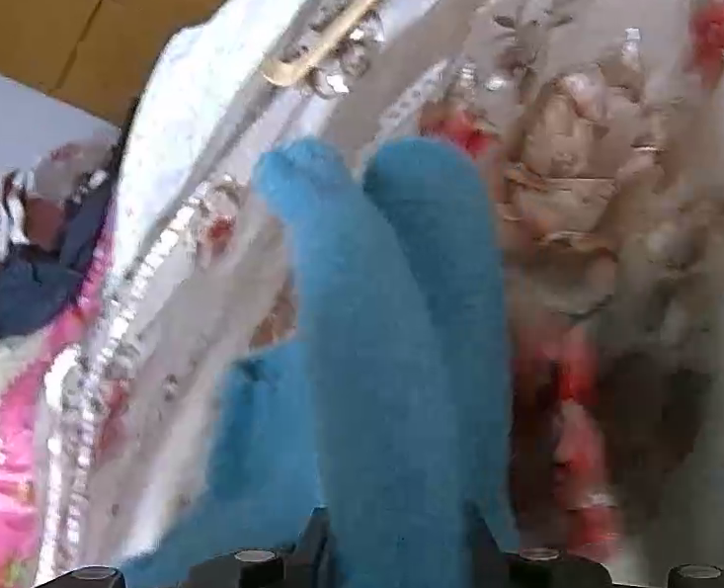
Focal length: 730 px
**Would you say the point at (x=643, y=394) lies more than 100 millimetres from where the camera is?**
Yes.

**What's the depth of the point at (x=545, y=94) in this frame, in millimetres?**
Its depth is about 303 millimetres.

**The point at (x=682, y=370) and the point at (x=13, y=485): which one is nearer to the camera?**
The closer one is the point at (x=682, y=370).

